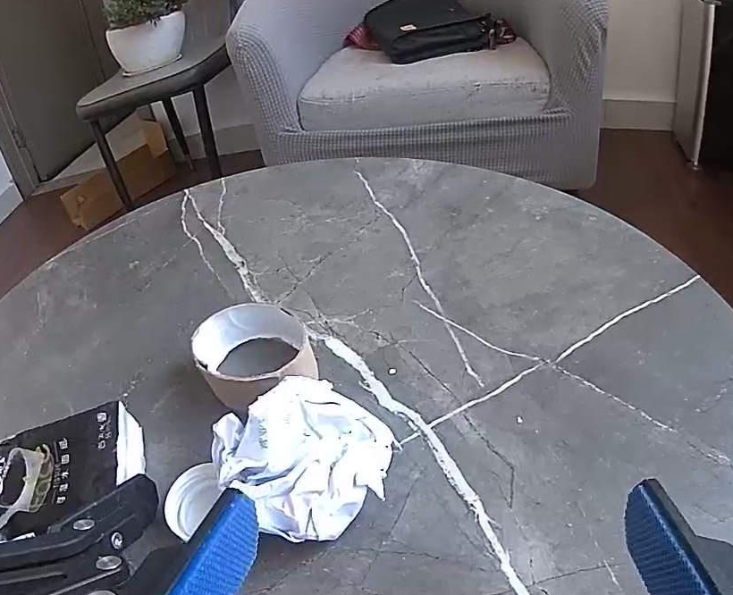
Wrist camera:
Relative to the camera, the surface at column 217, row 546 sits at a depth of 3.7 inches.
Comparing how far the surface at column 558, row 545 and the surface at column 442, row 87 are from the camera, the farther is the surface at column 442, row 87.
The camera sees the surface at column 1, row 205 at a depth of 79.0 inches.
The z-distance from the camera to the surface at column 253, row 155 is 69.4 inches.
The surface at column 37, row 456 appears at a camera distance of 7.3 inches.
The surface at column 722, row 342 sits 7.5 inches from the camera.
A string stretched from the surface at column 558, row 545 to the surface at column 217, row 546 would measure 4.1 inches.
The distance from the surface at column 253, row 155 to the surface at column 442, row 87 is 37.9 inches.
